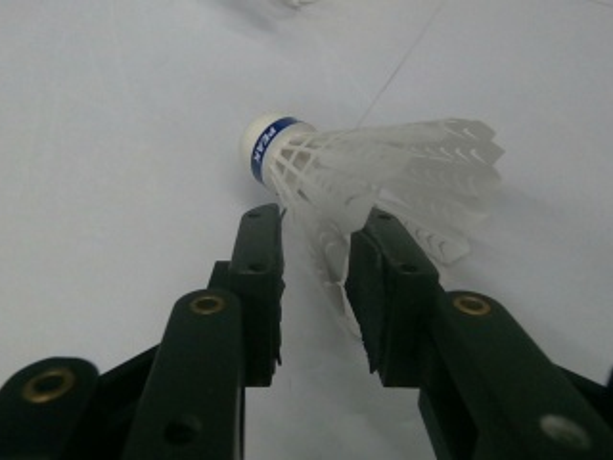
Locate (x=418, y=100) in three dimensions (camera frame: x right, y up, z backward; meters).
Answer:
(0.043, 0.050, -0.164)

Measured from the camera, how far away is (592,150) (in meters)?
0.148

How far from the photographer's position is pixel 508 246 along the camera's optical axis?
0.457ft

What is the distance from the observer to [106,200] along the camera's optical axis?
0.165 meters

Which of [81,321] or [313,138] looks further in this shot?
[81,321]

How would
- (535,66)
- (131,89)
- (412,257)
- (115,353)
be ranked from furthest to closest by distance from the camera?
(131,89), (535,66), (115,353), (412,257)

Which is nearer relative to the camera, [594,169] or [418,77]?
[594,169]

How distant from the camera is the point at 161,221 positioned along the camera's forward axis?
0.158 metres

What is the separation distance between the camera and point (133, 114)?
180 millimetres

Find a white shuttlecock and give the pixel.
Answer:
(376, 173)

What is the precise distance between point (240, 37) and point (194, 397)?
0.176 m

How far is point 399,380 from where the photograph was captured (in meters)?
0.081

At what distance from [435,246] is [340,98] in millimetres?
79

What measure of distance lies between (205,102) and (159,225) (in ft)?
0.191

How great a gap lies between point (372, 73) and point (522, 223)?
0.082 m

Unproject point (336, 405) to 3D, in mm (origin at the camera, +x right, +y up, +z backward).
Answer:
(9, -53, -127)

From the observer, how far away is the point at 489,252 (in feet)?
0.452

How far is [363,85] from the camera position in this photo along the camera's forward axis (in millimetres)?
171
